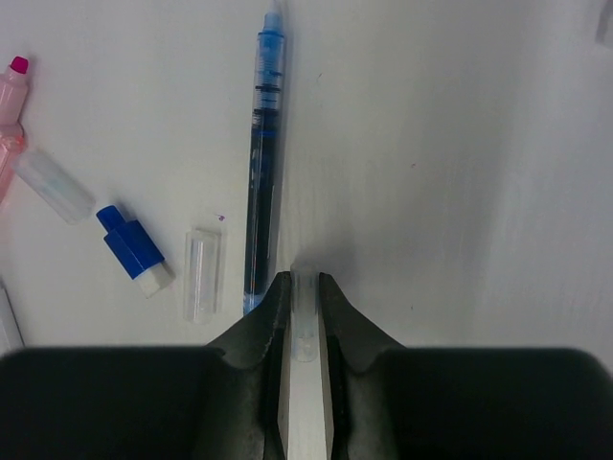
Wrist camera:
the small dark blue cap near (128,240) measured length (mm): 33
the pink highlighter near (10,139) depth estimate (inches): 6.6
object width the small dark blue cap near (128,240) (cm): 1.6
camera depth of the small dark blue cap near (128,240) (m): 0.163
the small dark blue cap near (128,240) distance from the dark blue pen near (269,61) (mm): 96
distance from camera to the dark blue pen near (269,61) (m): 0.128
